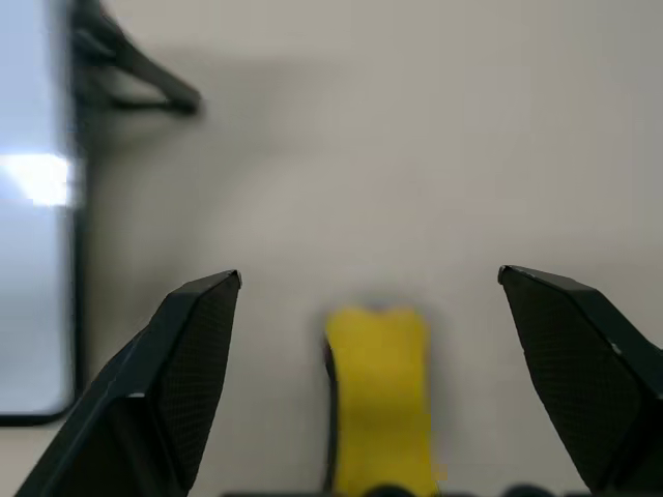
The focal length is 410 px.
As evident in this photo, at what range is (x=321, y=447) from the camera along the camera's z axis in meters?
0.137

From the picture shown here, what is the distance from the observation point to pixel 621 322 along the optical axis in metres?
0.071

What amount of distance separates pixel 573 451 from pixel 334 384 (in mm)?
84

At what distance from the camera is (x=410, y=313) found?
0.147 metres

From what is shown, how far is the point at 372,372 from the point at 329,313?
0.027 m

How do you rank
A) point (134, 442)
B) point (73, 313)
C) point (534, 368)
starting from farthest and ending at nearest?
point (73, 313) > point (534, 368) > point (134, 442)

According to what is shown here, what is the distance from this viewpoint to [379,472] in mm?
127

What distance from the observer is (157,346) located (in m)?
0.066

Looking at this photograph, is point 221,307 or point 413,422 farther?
point 413,422

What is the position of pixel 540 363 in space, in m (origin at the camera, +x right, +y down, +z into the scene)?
(0.044, 0.024, 0.084)

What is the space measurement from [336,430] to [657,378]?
3.96 inches

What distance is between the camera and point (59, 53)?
131 millimetres

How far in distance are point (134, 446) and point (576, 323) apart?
77 millimetres

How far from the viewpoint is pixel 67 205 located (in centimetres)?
13.0

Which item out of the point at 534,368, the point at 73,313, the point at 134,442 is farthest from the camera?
the point at 73,313

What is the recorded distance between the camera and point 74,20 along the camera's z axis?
0.423 feet

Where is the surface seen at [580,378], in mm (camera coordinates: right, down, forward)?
(45, 23, 72)

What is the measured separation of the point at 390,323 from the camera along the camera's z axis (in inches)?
5.74

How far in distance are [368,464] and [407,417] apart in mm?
19

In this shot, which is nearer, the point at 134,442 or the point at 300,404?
the point at 134,442

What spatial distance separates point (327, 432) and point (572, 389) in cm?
8.8

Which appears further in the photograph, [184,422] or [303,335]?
[303,335]

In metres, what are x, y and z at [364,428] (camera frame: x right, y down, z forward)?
(0.012, 0.059, 0.133)
